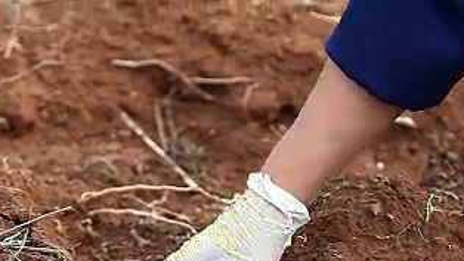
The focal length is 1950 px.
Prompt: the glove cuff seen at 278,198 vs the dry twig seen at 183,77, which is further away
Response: dry twig

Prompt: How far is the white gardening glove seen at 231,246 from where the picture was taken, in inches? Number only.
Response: 69

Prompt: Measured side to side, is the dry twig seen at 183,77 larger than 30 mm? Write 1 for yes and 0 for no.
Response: 0

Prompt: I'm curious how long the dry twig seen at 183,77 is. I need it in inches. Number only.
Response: 6

